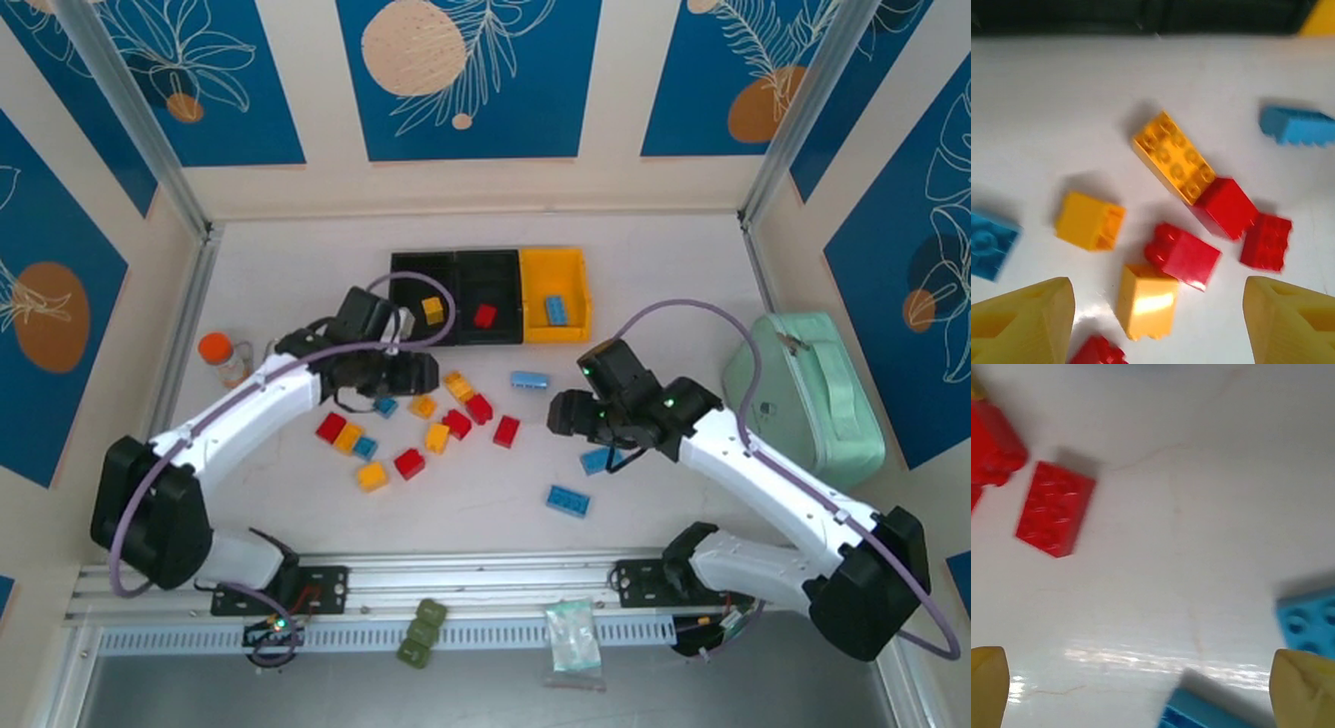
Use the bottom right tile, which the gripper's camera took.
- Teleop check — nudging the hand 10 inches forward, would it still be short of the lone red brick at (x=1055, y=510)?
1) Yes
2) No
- 2
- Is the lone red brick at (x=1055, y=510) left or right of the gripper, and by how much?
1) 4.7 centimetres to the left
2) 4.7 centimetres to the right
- 1
